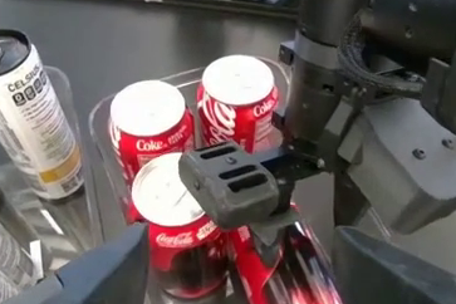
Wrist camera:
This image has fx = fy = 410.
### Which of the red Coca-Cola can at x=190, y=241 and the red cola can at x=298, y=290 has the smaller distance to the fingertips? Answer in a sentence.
Of the two candidates, the red Coca-Cola can at x=190, y=241 and the red cola can at x=298, y=290, the one nearest the TCP is the red Coca-Cola can.

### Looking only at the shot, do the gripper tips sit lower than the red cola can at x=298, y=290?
No.

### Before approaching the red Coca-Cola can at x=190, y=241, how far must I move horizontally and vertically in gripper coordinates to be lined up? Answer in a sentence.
To line the gripper up with the red Coca-Cola can at x=190, y=241 in its own frame, it should move 19 mm left and 64 mm down.

